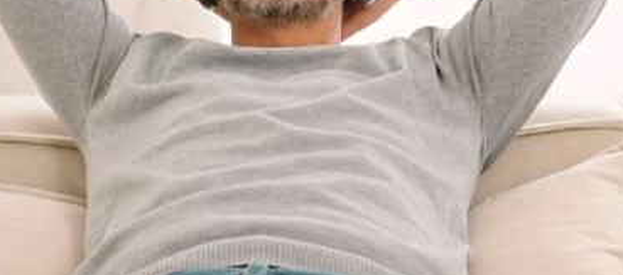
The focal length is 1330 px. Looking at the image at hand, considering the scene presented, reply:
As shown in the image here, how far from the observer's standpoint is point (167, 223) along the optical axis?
5.12 feet

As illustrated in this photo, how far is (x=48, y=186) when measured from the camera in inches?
74.9

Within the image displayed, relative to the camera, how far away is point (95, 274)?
5.29ft

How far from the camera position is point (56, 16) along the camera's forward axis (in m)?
1.81

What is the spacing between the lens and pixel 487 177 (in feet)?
6.20

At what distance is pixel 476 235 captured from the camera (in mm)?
1747

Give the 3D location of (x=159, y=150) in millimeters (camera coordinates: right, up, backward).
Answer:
(-193, -17, -1690)

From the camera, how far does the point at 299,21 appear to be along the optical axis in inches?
75.9

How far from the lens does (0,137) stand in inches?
74.8

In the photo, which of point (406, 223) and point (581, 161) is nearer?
point (406, 223)

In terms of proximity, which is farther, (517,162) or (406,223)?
(517,162)

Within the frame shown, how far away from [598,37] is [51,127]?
1.04 m

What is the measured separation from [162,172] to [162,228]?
0.11 metres

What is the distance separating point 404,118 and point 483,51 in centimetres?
16

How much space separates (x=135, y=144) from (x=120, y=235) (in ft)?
0.56

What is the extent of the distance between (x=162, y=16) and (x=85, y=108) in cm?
63

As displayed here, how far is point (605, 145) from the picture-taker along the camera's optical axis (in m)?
1.91

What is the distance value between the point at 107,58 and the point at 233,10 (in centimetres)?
21

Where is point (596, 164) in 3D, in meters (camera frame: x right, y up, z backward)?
(0.39, -0.04, -1.83)

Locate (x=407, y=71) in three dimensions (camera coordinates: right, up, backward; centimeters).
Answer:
(13, 9, -179)
